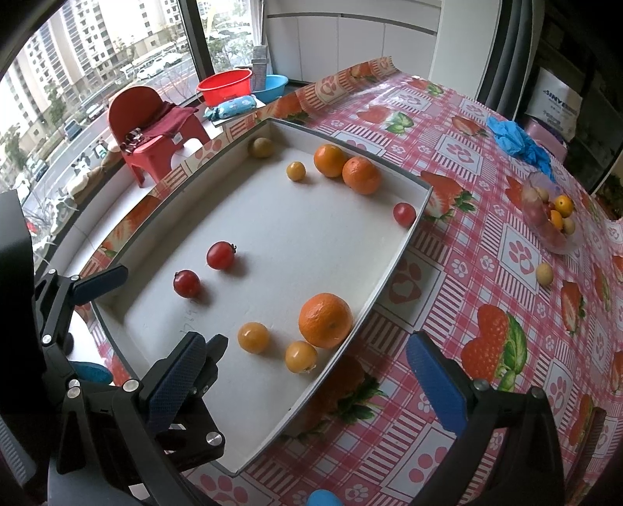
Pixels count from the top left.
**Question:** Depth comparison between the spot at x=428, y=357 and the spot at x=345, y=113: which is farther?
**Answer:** the spot at x=345, y=113

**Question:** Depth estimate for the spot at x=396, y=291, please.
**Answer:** roughly 19.1 centimeters

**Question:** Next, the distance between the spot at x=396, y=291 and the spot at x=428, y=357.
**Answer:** roughly 11.9 centimeters

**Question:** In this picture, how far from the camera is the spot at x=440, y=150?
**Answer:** roughly 27.4 centimeters

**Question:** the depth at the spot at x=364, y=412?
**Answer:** roughly 15.2 centimeters

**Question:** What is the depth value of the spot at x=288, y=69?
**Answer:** roughly 131.8 centimeters

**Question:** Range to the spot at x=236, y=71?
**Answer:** roughly 109.3 centimeters

